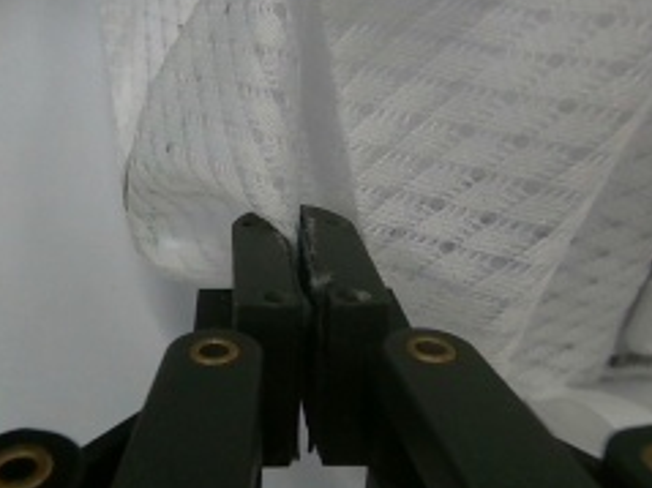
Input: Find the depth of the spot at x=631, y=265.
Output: about 11.8 centimeters
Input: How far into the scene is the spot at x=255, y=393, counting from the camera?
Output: about 6.4 centimeters
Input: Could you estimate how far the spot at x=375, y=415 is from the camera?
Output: about 7.6 centimeters
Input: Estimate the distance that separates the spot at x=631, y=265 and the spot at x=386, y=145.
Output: about 5.1 centimeters
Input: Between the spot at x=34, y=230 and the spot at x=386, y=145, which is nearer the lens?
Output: the spot at x=386, y=145
